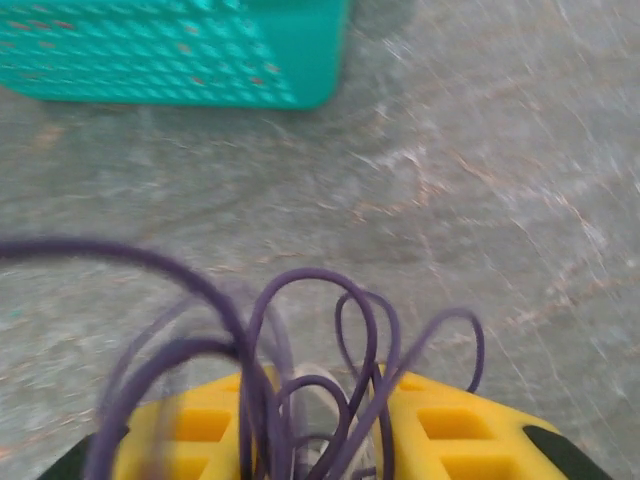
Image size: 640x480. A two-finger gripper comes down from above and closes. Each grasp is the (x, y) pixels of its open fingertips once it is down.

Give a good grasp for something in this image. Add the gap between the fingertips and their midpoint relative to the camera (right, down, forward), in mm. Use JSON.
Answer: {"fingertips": [[329, 330], [364, 242]], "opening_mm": 42, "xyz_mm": [10, 21, 172]}

